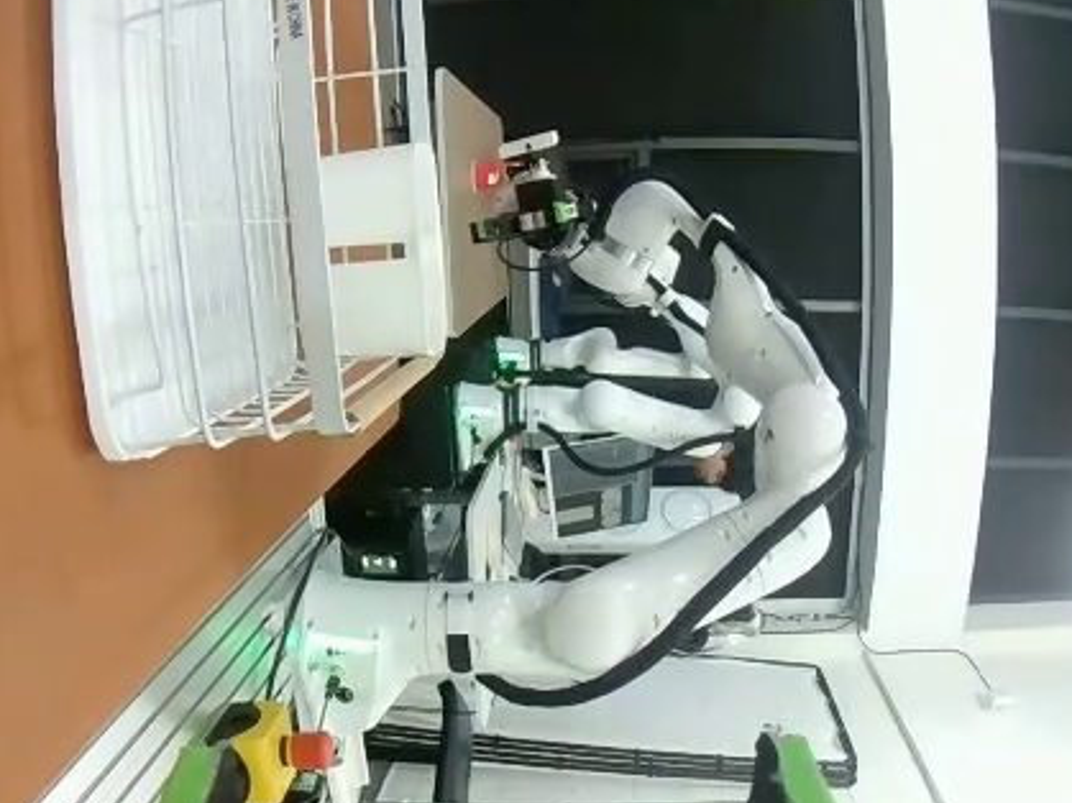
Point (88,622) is 0 mm above the table.
